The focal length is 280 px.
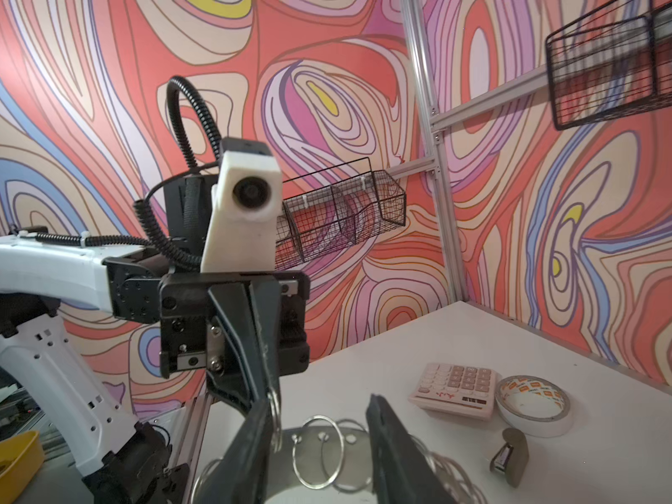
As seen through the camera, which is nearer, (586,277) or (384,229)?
(586,277)

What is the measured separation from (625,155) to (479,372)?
0.38 meters

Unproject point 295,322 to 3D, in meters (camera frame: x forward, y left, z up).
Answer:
(0.219, 0.033, -0.052)

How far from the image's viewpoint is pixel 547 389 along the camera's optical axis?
45.9 cm

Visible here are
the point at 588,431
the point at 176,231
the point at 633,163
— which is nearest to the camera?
the point at 176,231

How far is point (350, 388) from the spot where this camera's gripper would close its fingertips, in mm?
542

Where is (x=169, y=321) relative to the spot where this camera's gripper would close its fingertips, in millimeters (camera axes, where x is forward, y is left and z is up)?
(82, 101, 8)

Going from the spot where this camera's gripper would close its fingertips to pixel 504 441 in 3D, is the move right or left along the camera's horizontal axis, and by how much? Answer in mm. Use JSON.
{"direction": "right", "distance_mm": 241}

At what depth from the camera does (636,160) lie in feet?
1.42

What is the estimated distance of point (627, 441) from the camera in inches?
15.13

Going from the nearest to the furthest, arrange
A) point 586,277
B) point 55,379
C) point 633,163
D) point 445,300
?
point 55,379 < point 633,163 < point 586,277 < point 445,300

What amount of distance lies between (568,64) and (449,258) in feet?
1.62

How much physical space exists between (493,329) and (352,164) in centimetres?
49.2

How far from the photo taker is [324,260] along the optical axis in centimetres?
74.7

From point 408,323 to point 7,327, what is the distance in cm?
74.8

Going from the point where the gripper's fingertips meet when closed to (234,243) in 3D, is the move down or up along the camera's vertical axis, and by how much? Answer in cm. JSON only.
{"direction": "up", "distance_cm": 5.5}

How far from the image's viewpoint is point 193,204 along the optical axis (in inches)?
8.87

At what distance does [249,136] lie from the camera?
65.3 cm

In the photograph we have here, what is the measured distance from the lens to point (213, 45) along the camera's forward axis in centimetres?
61.1

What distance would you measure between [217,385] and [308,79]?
694 mm

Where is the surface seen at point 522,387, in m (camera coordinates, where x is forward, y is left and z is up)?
(0.482, -0.301, -0.207)

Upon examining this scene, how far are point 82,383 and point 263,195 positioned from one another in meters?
0.39

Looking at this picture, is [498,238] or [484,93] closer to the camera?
[484,93]

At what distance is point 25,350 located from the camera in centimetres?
30.8

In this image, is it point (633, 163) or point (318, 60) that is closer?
point (633, 163)

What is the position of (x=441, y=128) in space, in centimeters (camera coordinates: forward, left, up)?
(73.7, -26.4, 29.4)

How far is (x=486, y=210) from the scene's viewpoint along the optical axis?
0.70m
